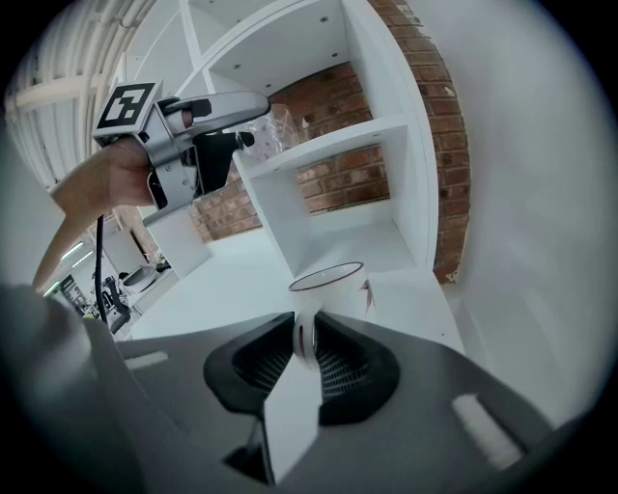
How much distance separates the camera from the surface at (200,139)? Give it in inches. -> Depth: 4.7 in.
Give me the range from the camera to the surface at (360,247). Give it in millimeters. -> The surface at (360,247) sits about 348 mm away.
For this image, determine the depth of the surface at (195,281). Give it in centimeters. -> Looks like 55.1 cm.
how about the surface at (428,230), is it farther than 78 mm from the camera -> yes
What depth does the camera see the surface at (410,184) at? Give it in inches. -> About 7.8 in from the camera.
